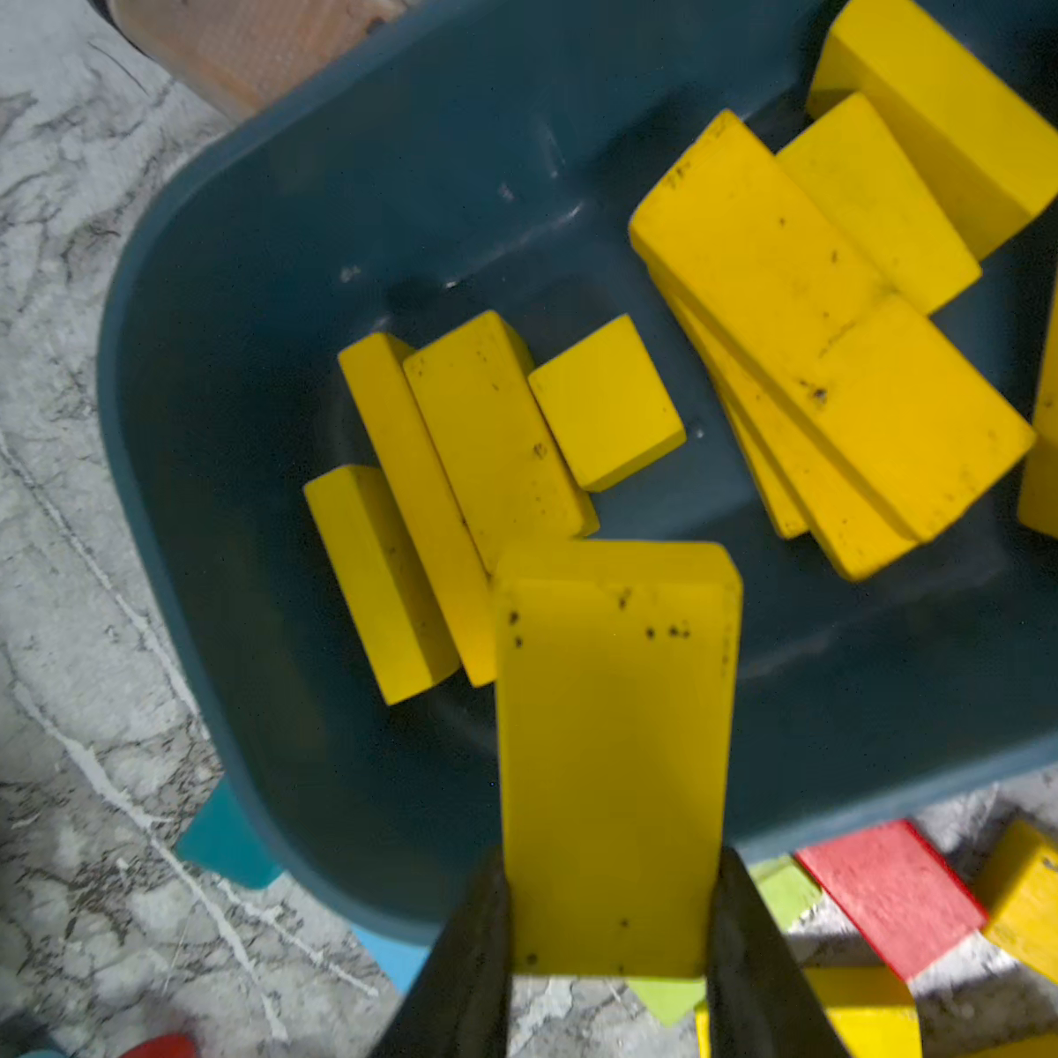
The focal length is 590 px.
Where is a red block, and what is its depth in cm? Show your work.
Position in the image: (889, 879)
Endpoints: (852, 921), (936, 850)
Size in the image = sqrt((936 - 852)^2 + (921 - 850)^2) = 110 px
Actual size ≈ 2.8 cm
Distance from the camera = focal length * actual size / size in the image = 590 * 2.8 / 110 = 15.0 cm
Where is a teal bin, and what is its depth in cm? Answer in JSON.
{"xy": [435, 189], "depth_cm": 14.4}
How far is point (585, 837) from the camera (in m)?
0.077
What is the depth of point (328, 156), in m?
0.126
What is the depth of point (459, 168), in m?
0.141
